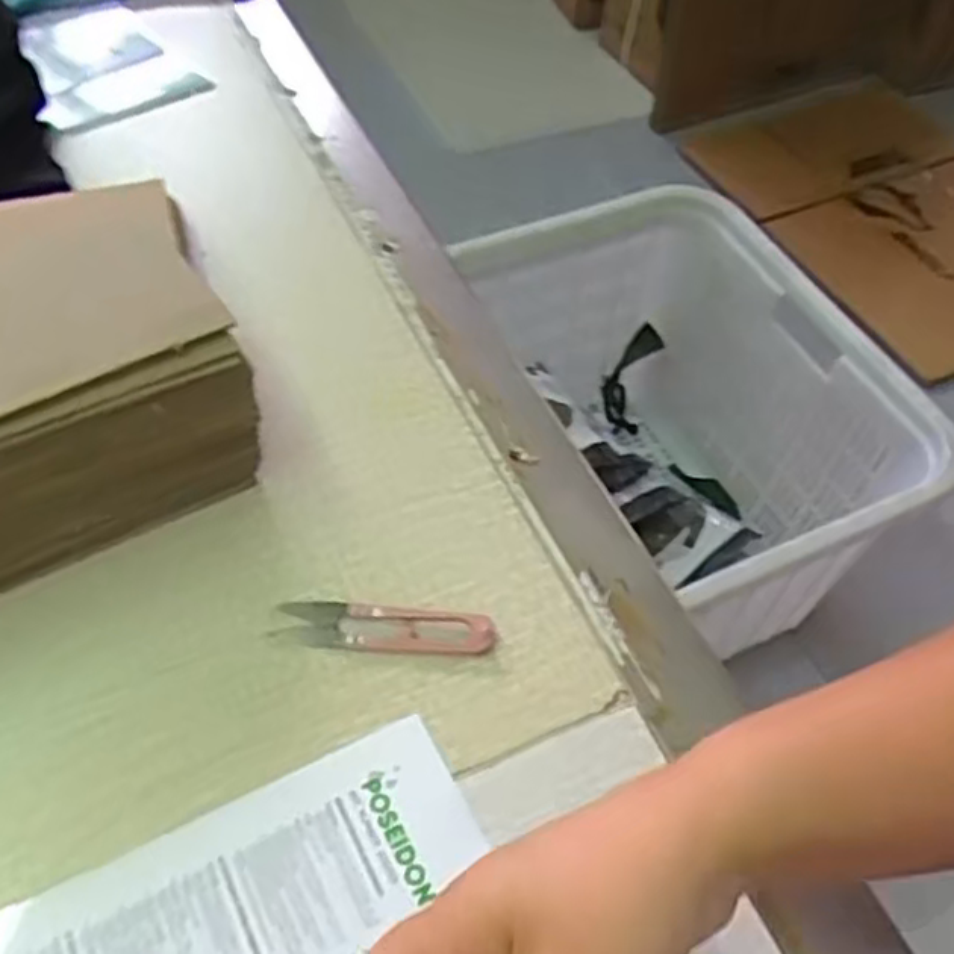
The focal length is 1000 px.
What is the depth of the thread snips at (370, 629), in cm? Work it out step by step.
Endpoints: (280, 612), (497, 633)
True span ≈ 10.2 cm
Apparent span = √((497 - 280)² + (633 - 612)²) = 218 px
Depth = focal length · true span / apparent span = 1000 · 10.2 / 218 = 46.8 cm
